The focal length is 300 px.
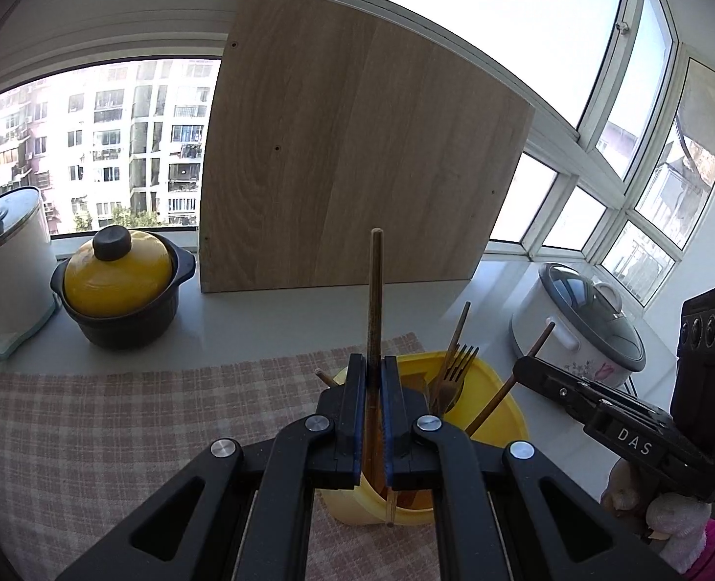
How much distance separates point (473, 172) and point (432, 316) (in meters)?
0.268

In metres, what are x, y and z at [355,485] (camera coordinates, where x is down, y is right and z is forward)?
(0.051, -0.001, 0.067)

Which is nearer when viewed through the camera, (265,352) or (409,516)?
(409,516)

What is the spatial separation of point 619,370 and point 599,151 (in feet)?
2.737

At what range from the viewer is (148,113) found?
30.7 centimetres

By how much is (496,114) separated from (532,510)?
0.563m

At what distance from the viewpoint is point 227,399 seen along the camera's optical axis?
0.943ft

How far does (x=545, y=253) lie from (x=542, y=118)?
64.9 cm

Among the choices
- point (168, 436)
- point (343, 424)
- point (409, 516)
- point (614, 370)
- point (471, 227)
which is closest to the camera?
point (343, 424)

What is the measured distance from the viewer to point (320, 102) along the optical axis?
1.034ft

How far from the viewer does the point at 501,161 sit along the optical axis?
19.38 inches

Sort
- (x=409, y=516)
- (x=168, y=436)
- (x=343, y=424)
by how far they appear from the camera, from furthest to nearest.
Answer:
(x=168, y=436)
(x=409, y=516)
(x=343, y=424)

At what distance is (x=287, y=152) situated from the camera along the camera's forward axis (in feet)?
1.108

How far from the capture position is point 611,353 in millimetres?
311

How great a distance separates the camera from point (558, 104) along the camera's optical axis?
0.585 m

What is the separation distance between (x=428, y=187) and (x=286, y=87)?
274 millimetres

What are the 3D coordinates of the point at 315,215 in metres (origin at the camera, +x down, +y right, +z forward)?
(-0.104, -0.058, 0.406)

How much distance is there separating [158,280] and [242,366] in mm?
138

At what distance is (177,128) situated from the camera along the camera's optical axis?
348 millimetres

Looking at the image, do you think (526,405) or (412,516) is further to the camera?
(526,405)

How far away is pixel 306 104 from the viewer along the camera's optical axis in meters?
0.310

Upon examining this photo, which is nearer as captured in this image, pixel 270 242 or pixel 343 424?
pixel 343 424

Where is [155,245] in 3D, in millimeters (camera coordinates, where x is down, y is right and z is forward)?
(-53, -245, 303)
